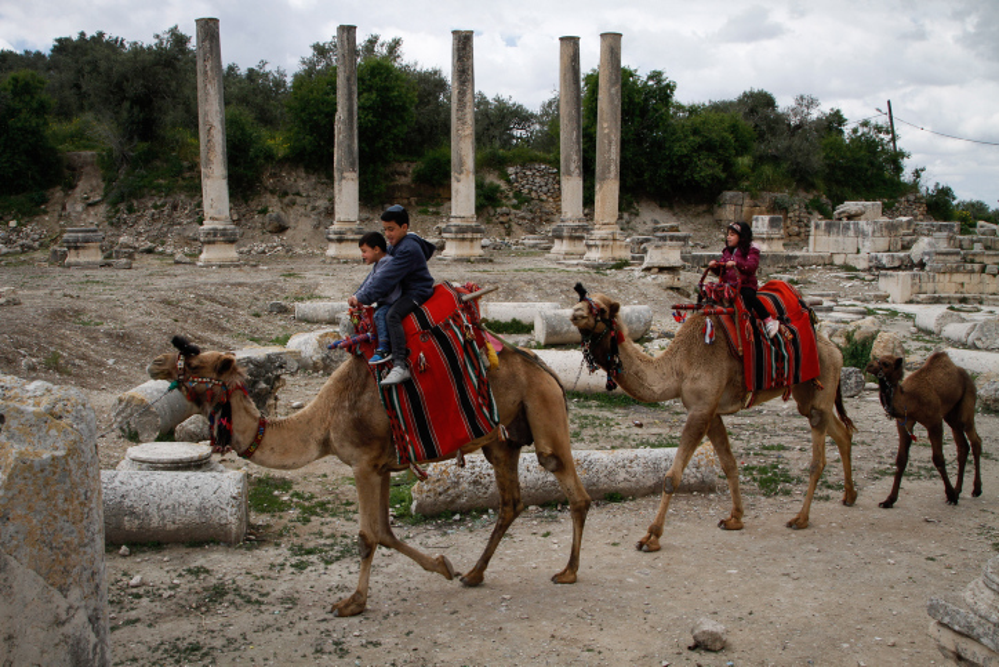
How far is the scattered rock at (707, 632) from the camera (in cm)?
491.8
